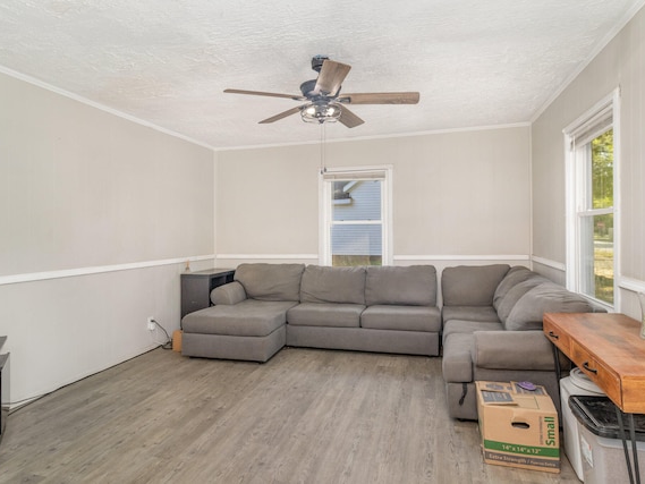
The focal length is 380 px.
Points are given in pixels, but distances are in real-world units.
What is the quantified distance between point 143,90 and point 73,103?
662mm

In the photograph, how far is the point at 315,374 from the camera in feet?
11.8

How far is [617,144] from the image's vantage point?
2.44 metres

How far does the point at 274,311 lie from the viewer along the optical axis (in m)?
4.30

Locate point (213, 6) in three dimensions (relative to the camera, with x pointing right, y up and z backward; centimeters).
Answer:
(-61, 132, -211)

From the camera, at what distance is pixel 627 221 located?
2.33 metres

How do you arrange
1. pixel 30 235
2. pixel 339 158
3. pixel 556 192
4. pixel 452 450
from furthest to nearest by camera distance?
pixel 339 158 > pixel 556 192 > pixel 30 235 > pixel 452 450

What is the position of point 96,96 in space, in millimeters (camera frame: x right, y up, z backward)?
(-2077, 1334, -3457)

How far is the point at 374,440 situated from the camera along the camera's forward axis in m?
2.45

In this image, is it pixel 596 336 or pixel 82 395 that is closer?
pixel 596 336

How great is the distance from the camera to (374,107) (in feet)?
12.8

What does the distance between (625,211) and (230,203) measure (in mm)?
4626

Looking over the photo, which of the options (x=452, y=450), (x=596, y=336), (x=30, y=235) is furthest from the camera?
(x=30, y=235)

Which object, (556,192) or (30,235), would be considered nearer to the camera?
(30,235)

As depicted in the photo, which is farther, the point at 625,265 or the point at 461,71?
the point at 461,71

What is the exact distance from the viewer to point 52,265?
10.4 feet

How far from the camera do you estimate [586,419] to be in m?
1.76

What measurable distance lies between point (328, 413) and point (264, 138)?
364cm

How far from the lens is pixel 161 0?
2.05m

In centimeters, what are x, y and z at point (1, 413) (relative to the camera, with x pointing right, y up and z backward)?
(-202, -108, -236)

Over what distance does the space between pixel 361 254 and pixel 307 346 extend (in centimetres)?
156

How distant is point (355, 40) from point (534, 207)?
3111 mm

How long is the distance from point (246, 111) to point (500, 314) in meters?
3.22
